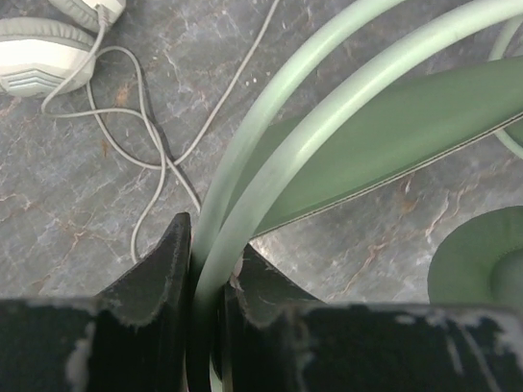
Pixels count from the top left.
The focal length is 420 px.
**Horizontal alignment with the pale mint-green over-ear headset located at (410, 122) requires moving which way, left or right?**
Right.

